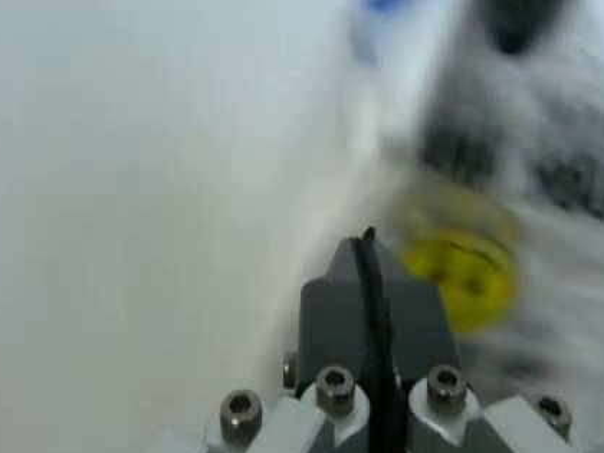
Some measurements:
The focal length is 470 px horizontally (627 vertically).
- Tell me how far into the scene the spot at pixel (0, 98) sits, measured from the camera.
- Depth: 0.34 metres.
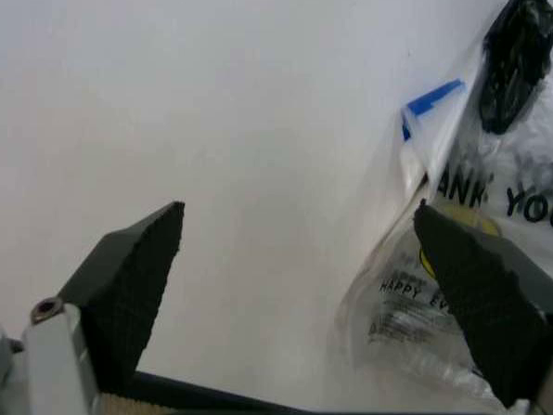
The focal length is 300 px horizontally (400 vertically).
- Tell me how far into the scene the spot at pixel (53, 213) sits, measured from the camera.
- Depth: 0.49 metres.
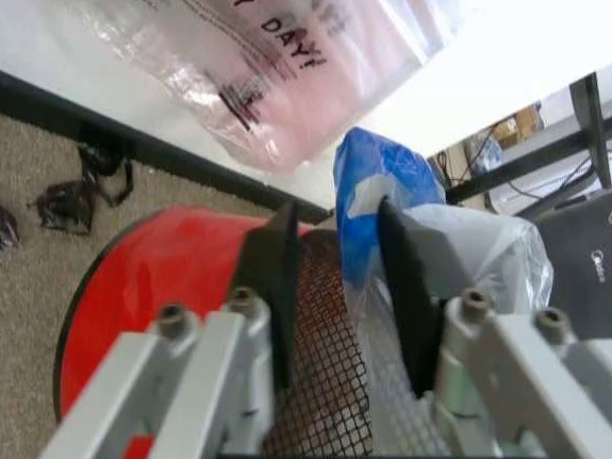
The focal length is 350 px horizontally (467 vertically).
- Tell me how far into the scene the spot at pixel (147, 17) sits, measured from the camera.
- Depth: 0.27 metres.
